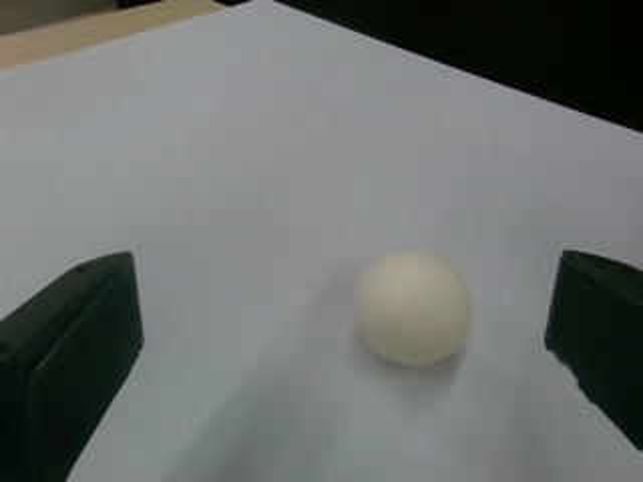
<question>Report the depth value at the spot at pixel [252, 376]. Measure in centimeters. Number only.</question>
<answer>14.9</answer>
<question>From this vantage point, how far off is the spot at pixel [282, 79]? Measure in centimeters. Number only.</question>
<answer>31.1</answer>
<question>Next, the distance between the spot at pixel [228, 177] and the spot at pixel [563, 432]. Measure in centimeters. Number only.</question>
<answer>17.9</answer>
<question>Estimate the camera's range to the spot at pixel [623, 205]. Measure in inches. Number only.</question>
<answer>10.1</answer>
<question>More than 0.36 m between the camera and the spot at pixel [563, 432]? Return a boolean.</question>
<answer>false</answer>
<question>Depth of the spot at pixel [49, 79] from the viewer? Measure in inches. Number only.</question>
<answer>10.5</answer>
